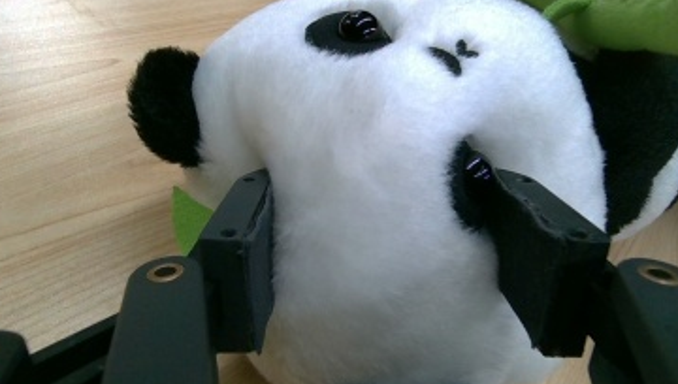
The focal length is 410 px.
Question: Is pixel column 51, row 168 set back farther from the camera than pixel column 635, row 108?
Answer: Yep.

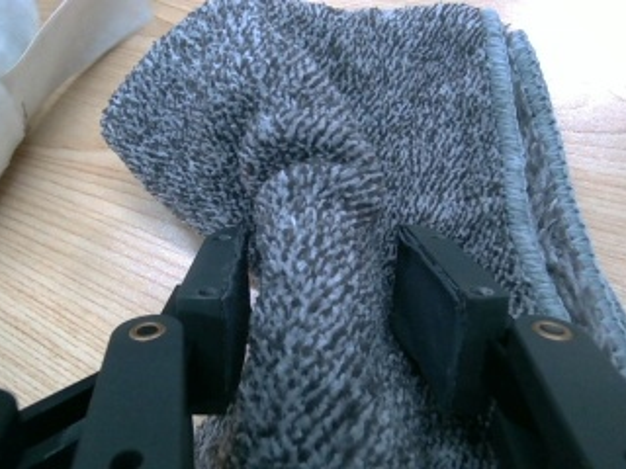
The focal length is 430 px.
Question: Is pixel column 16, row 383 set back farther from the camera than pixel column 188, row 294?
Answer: Yep.

